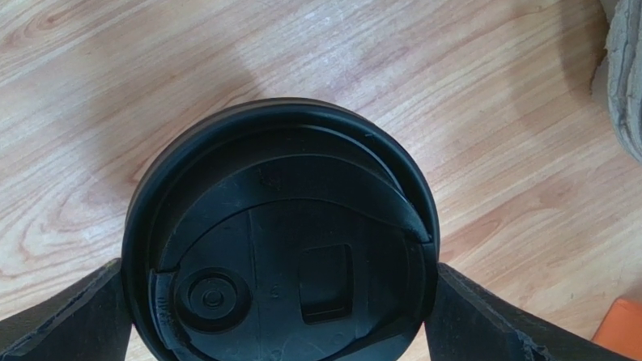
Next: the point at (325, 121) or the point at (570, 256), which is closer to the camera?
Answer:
The point at (325, 121)
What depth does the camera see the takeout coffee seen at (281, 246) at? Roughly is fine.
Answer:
123 millimeters
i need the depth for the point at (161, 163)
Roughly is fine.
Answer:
123 millimeters
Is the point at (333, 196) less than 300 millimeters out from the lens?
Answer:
Yep
